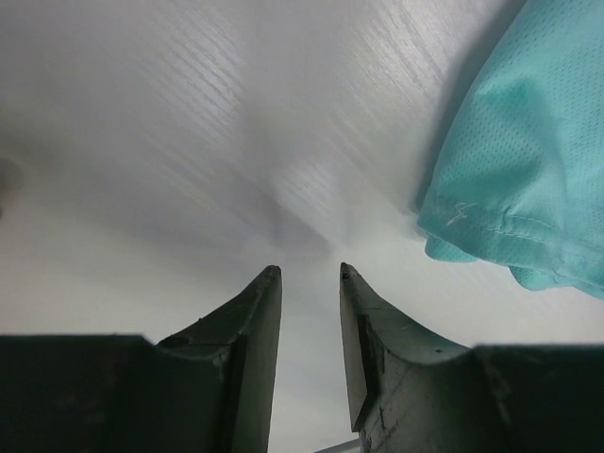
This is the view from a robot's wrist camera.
- From the camera's point of view, is the spot at <544, 127> or the spot at <166, 360> farther away? Tell me briefly.
- The spot at <544, 127> sits farther back.
- How far away from the viewer does the spot at <307, 88> sit? Tell me briefly.
- Its depth is about 11.1 cm.
- At what distance from the camera does the spot at <439, 66> appear? Tell me briefly.
- Somewhere near 10.7 cm.
- Can you tell how far the spot at <503, 143> is from the camera? Tell me briefly.
- Roughly 11.0 cm from the viewpoint.
- Depth of the spot at <498, 15> from the viewer? Tell me briefly.
- Depth: 9.8 cm.
